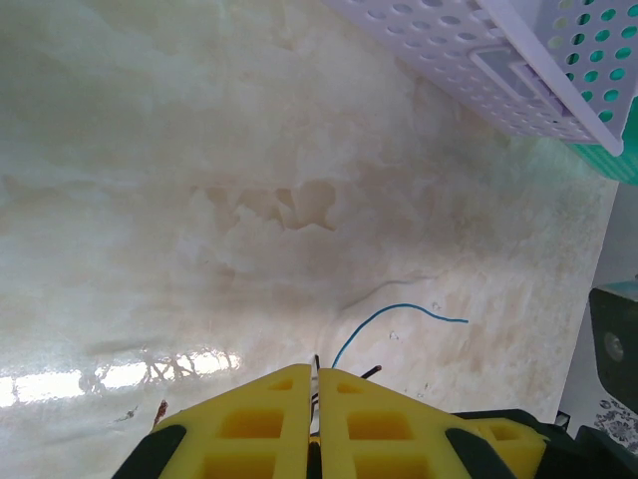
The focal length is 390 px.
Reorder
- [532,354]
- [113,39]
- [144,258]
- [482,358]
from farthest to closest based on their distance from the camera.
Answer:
[532,354]
[482,358]
[144,258]
[113,39]

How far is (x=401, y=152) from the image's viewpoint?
0.805 ft

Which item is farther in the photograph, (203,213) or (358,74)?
(358,74)

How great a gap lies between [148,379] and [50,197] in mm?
85

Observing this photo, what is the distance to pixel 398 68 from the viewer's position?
22.9 cm

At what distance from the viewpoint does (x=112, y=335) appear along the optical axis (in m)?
0.155

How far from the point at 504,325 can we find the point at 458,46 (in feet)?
1.039

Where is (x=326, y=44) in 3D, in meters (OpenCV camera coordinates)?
(0.007, -0.098, 0.193)

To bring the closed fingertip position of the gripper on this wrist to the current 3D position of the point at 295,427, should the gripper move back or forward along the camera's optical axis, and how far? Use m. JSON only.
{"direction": "back", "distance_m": 0.029}

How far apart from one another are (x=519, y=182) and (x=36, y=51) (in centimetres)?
36.9

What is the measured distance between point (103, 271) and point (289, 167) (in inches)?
3.75

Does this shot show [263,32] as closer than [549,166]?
Yes

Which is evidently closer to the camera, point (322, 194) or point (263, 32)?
point (263, 32)

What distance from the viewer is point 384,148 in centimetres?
23.5

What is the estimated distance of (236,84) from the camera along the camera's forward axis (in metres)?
0.168

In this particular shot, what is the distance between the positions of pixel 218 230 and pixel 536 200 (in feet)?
1.149

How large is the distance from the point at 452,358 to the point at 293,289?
205 millimetres

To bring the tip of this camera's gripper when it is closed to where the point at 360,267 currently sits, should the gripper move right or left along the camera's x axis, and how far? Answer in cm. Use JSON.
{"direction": "right", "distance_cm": 2.9}

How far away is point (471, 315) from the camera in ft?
1.158

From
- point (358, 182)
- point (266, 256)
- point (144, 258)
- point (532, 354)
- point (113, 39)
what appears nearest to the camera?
point (113, 39)

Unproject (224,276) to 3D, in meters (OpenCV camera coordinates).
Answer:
(-0.041, 0.016, 0.183)

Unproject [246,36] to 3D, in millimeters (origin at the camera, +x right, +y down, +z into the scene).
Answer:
(-28, -88, 166)

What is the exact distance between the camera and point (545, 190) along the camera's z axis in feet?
1.331

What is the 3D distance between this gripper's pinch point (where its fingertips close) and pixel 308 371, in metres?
0.009

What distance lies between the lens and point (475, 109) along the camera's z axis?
0.913ft

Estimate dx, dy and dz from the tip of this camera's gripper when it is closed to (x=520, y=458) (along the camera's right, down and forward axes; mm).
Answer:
(66, 35, 31)

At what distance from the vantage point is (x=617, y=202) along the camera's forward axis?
641 millimetres
